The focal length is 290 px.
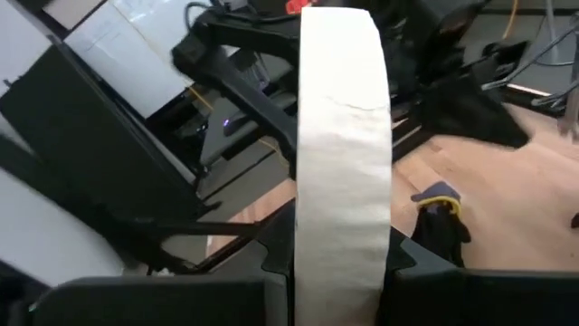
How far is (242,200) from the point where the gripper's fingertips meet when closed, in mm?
2407

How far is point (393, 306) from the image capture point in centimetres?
6.0

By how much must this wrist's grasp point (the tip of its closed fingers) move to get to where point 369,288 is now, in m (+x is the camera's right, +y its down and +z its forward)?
(0.007, 0.010, -0.042)

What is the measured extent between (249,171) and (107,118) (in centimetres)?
127.5

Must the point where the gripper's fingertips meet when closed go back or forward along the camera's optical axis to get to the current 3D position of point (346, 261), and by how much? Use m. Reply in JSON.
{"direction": "back", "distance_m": 0.043}

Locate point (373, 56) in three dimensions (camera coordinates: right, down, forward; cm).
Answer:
(2.0, -2.7, 7.4)

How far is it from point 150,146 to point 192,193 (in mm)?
586

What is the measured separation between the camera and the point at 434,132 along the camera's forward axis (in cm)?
27.4

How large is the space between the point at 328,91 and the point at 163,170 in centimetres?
277.8

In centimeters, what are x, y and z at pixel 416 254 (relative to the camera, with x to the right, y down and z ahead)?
(2.7, 2.1, 6.6)

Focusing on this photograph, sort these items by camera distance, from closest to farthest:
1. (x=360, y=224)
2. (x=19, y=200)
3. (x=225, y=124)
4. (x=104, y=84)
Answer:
(x=360, y=224), (x=225, y=124), (x=19, y=200), (x=104, y=84)

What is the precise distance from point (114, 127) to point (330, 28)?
9.238 feet

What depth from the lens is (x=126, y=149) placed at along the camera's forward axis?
2.498 meters

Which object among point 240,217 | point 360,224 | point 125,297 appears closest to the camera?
point 125,297

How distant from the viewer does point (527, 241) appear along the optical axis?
0.357 metres

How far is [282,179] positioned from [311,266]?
226.8cm

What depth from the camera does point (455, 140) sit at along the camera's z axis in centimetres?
54.2

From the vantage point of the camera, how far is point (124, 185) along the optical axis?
2591 mm

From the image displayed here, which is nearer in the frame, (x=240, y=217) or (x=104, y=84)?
(x=240, y=217)

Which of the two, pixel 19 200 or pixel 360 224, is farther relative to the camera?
pixel 19 200

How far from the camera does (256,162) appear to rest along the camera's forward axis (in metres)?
2.860

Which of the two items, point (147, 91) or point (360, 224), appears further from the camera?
point (147, 91)

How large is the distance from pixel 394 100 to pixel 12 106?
10.499 feet

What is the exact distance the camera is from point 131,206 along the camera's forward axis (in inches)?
104.63

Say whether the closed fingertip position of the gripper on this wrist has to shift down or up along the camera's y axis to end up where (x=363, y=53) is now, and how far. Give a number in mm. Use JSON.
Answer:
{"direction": "up", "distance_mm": 47}

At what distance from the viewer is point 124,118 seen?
2.488 m

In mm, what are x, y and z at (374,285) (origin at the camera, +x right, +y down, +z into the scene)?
(18, 28, 66)
